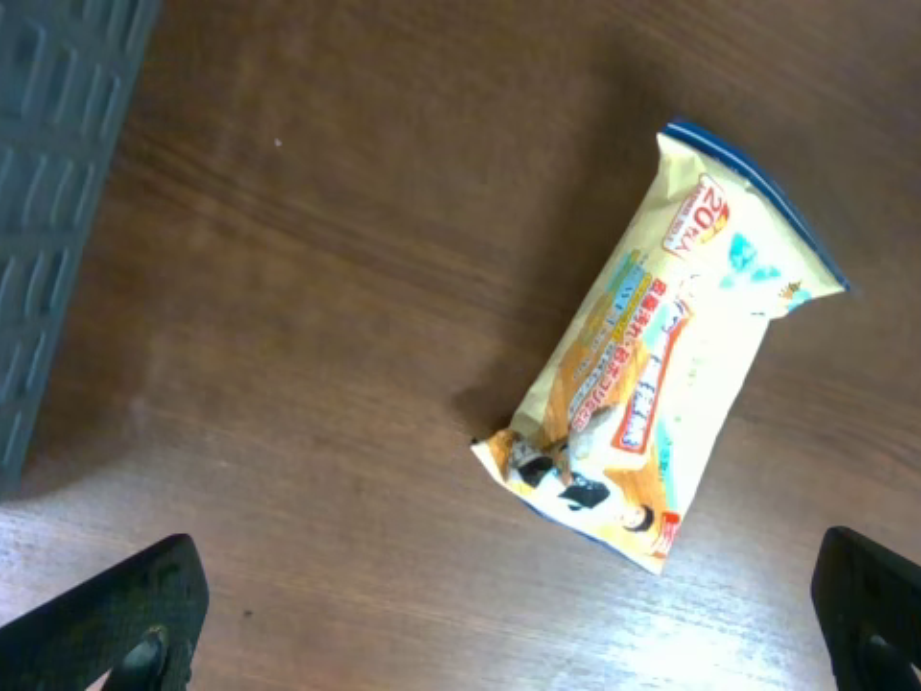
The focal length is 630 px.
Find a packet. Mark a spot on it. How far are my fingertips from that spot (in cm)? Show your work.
Where the fingertips would meet: pixel (507, 566), depth: about 9.5 cm
Packet: pixel (599, 452), depth: about 29.5 cm
Forward = object depth - fingertip depth = 29.5 - 9.5 = 20.0 cm
Right of the fingertips: about 4.1 cm
Down from the fingertips: about 1.6 cm
Total distance = sqrt(forward^2 + right^2 + down^2) = sqrt(20.0^2 + 4.1^2 + 1.6^2) = 20.5 cm
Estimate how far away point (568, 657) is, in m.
0.374
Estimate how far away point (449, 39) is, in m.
0.309
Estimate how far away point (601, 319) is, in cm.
30.3
